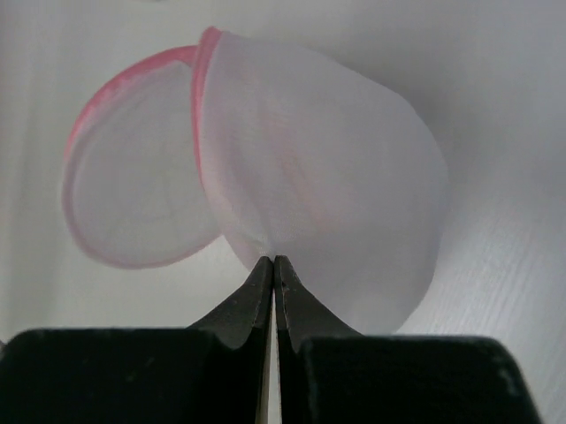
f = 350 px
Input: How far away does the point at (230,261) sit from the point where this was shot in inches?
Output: 12.5in
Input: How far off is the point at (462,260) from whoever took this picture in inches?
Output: 9.3in
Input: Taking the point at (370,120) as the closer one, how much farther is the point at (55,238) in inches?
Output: 7.0in
